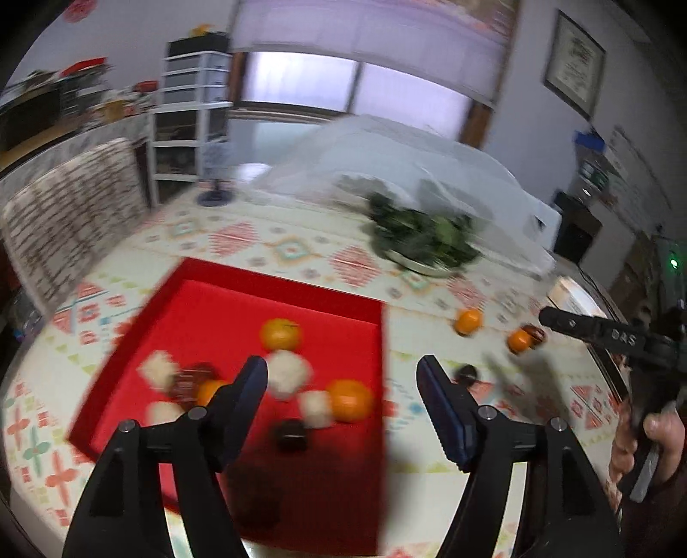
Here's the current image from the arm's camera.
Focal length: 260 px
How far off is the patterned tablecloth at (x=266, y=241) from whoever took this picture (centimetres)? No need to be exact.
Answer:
37 centimetres
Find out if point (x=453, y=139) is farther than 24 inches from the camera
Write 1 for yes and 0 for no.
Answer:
1
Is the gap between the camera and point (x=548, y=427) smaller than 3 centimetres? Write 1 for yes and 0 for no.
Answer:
0
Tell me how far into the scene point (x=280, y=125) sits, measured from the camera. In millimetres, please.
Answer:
798 millimetres
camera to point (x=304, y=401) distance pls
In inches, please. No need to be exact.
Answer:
7 inches
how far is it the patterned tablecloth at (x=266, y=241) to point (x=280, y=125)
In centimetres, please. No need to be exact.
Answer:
68 centimetres
